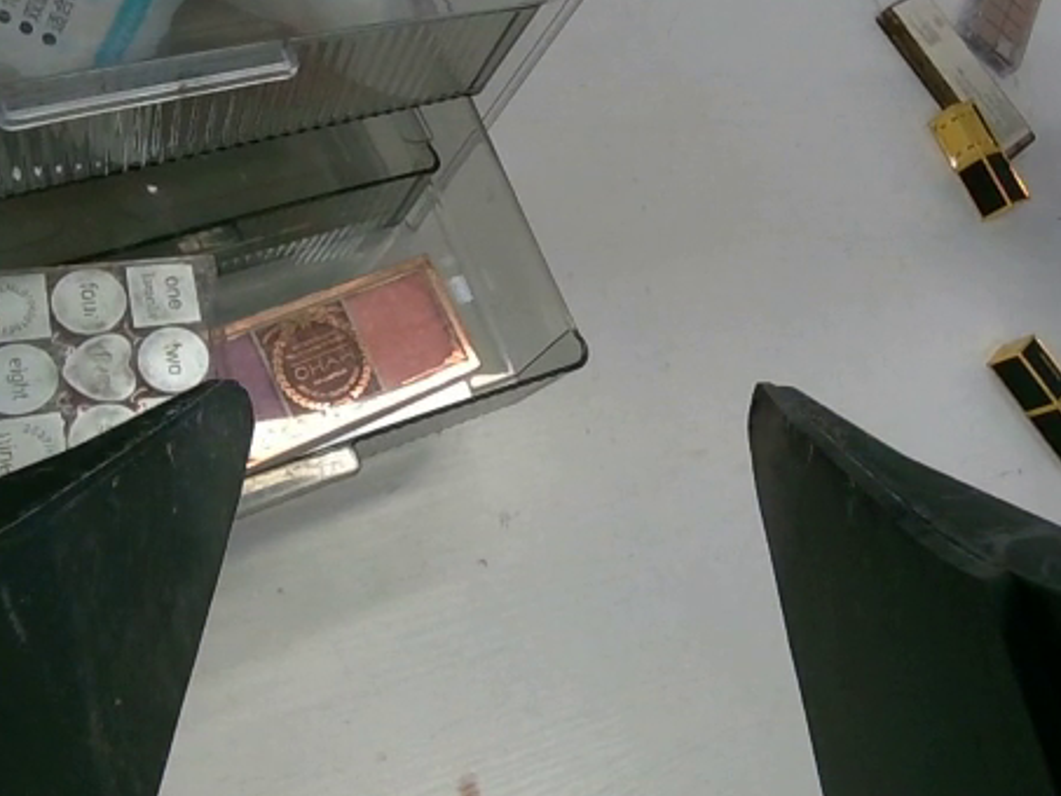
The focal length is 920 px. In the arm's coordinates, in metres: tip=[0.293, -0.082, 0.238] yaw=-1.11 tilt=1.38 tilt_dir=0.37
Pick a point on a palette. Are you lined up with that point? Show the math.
Palette: at (80, 350)
Going straight down, the gripper lands at: (263, 602)
Error right in the image ≈ -0.072 m
Error up in the image ≈ 0.053 m
Image right, in the arm's axes = (cos(yaw), sin(yaw)) = (cos(-1.11), sin(-1.11)) = (0.445, -0.896)
Image up, in the arm's axes = (-sin(yaw), cos(yaw)) = (0.896, 0.445)
Move = error right * image right + error up * image up = -0.072 * (0.445, -0.896) + 0.053 * (0.896, 0.445) = (0.015, 0.088) m
New position = tip + move = (0.293, -0.082) + (0.015, 0.088) = (0.308, 0.006) m
Length of the move = sqrt(0.015^2 + 0.088^2) = 0.089 m
Lined up (within 0.02 m)? 0.089 >= 0.02, so no
